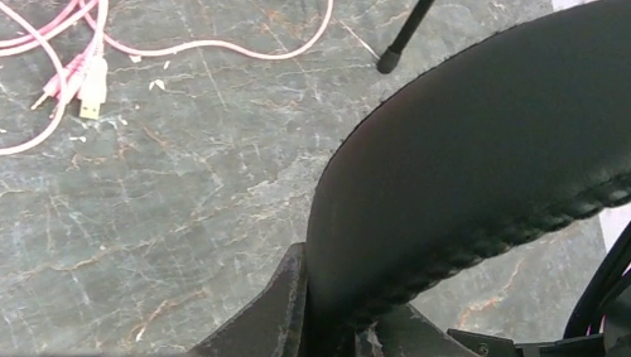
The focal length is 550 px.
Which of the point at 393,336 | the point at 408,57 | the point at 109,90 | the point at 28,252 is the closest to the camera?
the point at 393,336

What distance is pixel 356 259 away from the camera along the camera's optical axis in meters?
0.09

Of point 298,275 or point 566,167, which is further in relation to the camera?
point 298,275

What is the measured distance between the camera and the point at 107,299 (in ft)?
1.19

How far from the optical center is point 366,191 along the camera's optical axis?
8.7 cm

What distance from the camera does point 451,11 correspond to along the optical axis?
2.081 ft

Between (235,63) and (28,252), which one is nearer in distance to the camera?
(28,252)

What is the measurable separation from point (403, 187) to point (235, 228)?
1.159 ft

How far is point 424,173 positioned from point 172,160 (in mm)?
352

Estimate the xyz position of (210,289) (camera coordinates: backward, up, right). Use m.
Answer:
(-0.403, -0.082, -0.077)

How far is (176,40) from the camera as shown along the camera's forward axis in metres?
0.43

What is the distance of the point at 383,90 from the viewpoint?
0.55m

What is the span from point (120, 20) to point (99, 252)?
17.2cm

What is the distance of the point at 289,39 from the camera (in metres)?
0.49

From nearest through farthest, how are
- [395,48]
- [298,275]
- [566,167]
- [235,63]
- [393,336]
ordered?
[566,167], [393,336], [298,275], [235,63], [395,48]

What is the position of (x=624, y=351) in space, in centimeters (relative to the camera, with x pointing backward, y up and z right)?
(-17.8, -5.8, 10.4)

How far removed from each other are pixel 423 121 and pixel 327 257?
0.092 ft

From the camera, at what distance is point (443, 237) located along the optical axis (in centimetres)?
7.5

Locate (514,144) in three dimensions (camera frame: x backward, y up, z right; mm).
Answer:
(-72, 5, 27)

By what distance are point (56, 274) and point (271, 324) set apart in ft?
1.01

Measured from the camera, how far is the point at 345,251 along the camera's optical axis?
88 mm

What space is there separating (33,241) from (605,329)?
0.32 metres
